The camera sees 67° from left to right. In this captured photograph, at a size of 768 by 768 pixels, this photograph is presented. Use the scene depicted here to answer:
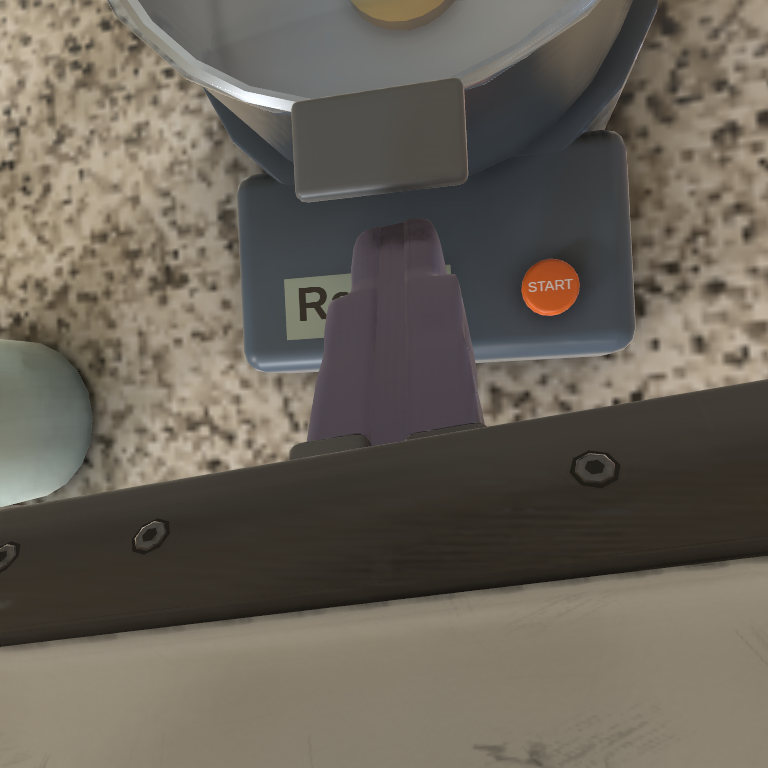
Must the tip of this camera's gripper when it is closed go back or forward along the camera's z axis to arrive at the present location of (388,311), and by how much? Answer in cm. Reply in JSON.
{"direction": "back", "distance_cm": 3.5}

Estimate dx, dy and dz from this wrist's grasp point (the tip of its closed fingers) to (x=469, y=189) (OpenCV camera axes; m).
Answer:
(0.024, -0.034, 0.048)

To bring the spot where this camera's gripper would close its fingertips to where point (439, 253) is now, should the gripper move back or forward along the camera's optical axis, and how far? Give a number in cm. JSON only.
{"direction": "back", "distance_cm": 1.8}

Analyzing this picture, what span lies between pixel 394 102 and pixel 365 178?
0.058ft

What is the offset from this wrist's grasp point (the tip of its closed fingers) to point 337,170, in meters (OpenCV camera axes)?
(-0.015, -0.016, -0.017)

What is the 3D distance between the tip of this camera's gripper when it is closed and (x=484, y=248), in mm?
57

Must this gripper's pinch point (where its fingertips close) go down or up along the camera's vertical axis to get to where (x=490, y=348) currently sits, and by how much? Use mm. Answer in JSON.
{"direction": "down", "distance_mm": 20}

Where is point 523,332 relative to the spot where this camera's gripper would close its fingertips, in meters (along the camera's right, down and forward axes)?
(0.042, 0.015, 0.045)

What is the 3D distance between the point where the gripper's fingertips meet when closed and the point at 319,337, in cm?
6.6

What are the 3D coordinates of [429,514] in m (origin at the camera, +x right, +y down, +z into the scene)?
(0.005, 0.014, 0.060)

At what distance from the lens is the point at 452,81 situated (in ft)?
0.416

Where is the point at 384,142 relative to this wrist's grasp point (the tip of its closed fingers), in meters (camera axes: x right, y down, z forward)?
(-0.005, -0.022, -0.019)

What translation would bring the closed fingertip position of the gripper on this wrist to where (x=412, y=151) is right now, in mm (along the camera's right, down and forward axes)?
(2, -19, -21)

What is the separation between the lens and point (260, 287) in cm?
21.2

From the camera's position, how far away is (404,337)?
10.7cm

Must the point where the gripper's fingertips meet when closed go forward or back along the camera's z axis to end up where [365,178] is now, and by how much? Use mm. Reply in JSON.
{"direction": "back", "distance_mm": 18}

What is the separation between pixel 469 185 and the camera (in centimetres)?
19.7

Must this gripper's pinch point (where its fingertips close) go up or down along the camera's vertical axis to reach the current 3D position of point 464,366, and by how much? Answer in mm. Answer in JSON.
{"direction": "down", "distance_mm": 29}

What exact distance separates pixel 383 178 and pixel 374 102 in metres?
0.017

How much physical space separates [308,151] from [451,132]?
0.107 feet
